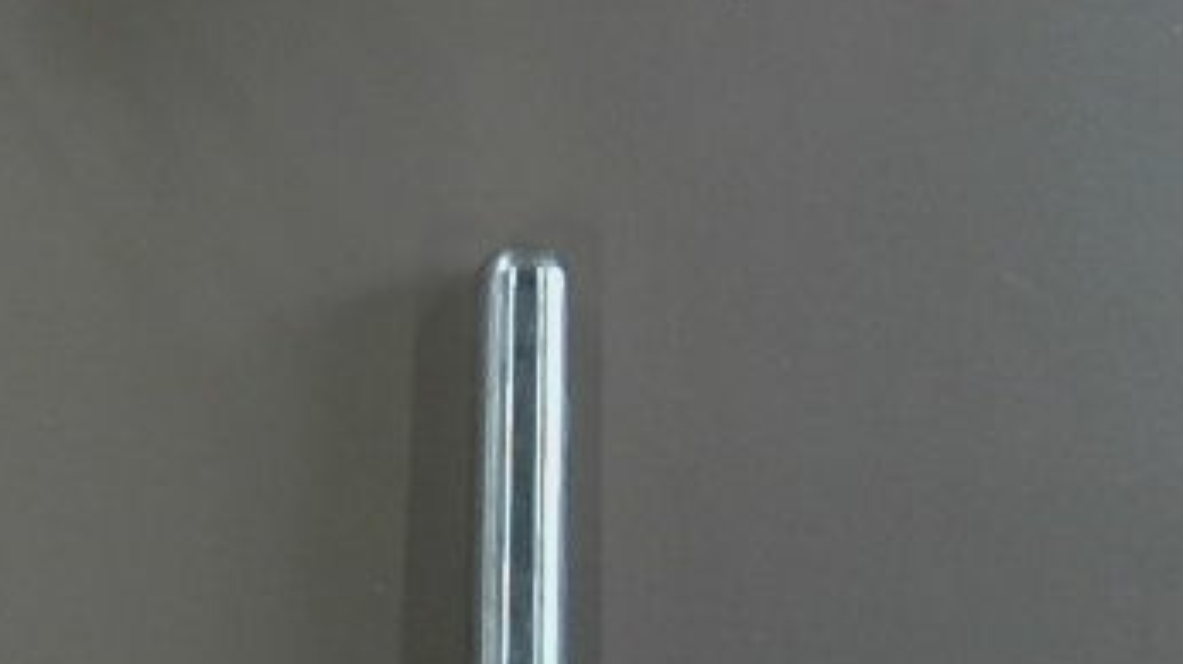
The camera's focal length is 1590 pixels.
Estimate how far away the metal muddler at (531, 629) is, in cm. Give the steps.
Actual span ≈ 2.1 cm
Edge pixels: (478, 628), (564, 631)
Apparent span = sqrt((564 - 478)^2 + (631 - 628)^2) = 86 px
Depth = focal length * actual span / apparent span = 1590 * 2.1 / 86 = 38.8 cm
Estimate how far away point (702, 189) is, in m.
0.417
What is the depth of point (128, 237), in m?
0.404
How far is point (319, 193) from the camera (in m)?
0.409
